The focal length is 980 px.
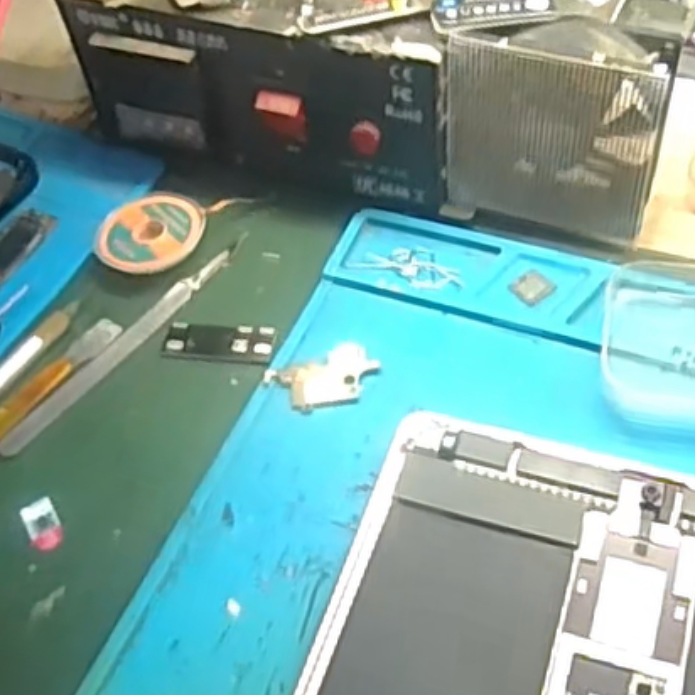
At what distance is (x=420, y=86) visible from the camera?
0.36 m

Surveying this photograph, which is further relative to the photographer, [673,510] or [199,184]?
[199,184]

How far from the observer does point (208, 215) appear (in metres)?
0.42

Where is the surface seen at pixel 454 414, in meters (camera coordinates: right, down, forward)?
(0.039, 0.023, 0.350)

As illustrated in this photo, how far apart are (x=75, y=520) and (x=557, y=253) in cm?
20.9

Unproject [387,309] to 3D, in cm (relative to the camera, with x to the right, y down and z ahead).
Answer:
(1.6, -1.5, 38.3)

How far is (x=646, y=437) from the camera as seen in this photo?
1.096 ft

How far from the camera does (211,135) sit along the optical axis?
41.3 centimetres

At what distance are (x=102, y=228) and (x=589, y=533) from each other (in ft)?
0.77

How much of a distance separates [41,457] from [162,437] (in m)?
0.04

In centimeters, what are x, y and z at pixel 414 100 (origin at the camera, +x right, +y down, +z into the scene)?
(2.5, -9.3, 36.2)

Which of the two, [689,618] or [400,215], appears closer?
[689,618]

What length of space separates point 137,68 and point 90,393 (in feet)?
0.44

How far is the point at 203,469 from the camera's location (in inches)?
13.77

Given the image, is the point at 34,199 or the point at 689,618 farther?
the point at 34,199

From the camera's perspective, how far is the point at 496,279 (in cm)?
38.6

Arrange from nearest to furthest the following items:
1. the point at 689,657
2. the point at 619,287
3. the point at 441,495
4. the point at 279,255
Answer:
the point at 689,657 → the point at 441,495 → the point at 619,287 → the point at 279,255

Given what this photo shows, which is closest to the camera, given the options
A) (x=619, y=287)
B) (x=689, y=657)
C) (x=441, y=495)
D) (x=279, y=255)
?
(x=689, y=657)

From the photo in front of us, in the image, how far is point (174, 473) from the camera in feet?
1.15

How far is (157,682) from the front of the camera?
30.5 centimetres

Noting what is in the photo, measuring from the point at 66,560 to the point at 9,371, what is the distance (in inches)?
3.33

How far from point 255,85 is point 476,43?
0.09 metres

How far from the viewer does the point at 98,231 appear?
0.42 m
